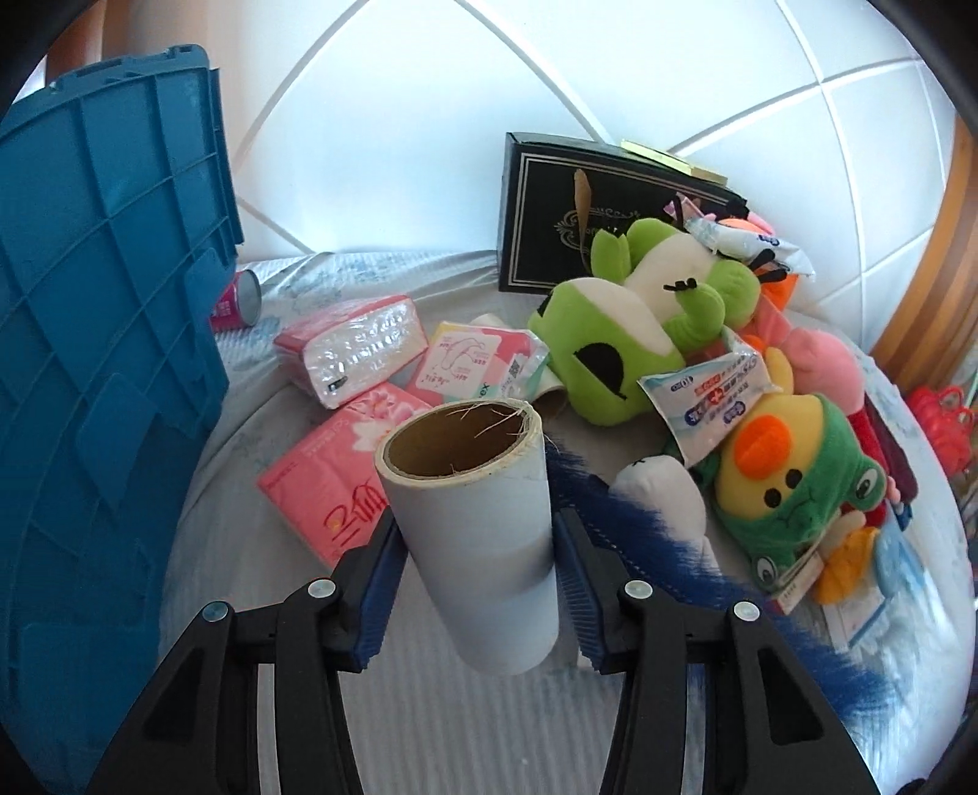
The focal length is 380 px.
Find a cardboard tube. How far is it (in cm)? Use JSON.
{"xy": [446, 495], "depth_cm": 8.6}
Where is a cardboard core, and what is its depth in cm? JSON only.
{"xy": [453, 440], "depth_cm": 12.2}
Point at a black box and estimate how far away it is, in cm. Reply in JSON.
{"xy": [629, 186], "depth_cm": 31.8}
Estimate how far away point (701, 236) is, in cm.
25.5
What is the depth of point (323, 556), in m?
0.18
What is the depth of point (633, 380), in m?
0.25
